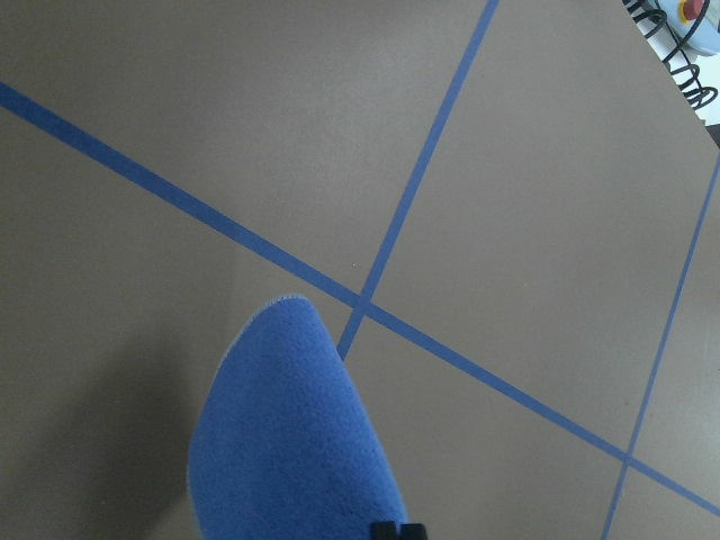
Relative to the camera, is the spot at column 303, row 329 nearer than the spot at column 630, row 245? yes
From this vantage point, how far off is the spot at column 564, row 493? It's roughly 503 mm from the lens.
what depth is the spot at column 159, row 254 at Around 289 mm.
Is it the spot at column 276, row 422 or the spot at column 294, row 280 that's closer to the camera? The spot at column 276, row 422 is nearer the lens.
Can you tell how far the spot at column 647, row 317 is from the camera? Depth: 574 mm.
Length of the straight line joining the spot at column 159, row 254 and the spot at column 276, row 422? About 124 mm.
